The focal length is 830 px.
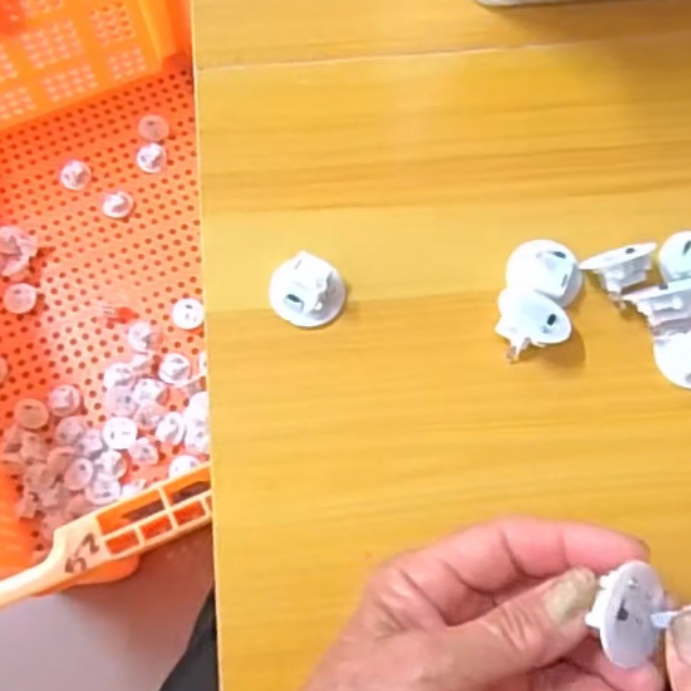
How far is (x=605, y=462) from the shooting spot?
0.360 metres

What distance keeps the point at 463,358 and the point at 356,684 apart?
0.154 meters

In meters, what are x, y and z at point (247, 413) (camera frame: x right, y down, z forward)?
(-0.041, 0.029, 0.353)

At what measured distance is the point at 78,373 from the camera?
87.4 centimetres

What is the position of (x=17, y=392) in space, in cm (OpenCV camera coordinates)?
(-34.4, 4.9, 86.8)

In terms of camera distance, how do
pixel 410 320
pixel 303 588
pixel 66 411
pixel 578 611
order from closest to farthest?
pixel 578 611, pixel 303 588, pixel 410 320, pixel 66 411

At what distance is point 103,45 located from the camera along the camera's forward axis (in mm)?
901

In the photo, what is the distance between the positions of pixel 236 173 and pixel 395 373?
0.386 feet

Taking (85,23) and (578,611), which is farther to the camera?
(85,23)

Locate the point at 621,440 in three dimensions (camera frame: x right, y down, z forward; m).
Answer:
(0.119, 0.041, 0.363)

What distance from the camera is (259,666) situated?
0.333 m

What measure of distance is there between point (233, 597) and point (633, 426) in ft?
0.608

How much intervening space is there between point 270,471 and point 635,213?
0.214 m

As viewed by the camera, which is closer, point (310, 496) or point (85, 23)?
point (310, 496)

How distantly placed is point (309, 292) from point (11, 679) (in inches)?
24.63

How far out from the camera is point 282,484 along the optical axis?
34.9 centimetres

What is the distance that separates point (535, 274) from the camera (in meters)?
0.368

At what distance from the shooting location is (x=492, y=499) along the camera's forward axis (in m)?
0.358

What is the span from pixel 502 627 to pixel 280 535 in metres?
0.110

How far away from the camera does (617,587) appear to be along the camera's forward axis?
0.866 feet

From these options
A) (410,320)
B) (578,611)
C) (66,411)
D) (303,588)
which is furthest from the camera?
(66,411)

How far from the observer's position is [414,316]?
0.379 m
